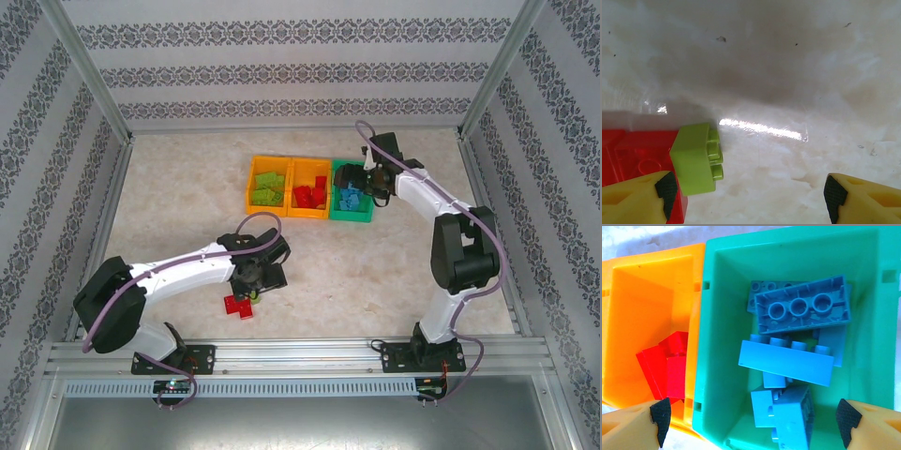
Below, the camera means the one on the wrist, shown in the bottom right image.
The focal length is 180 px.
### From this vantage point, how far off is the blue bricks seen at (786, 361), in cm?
Approximately 12.2 cm.

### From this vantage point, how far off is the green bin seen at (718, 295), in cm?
Approximately 13.9 cm.

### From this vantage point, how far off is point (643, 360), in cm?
Approximately 19.9 cm.

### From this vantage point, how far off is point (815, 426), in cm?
Approximately 17.1 cm.

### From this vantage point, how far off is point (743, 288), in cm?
Approximately 17.5 cm.

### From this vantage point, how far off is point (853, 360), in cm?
Approximately 14.6 cm.

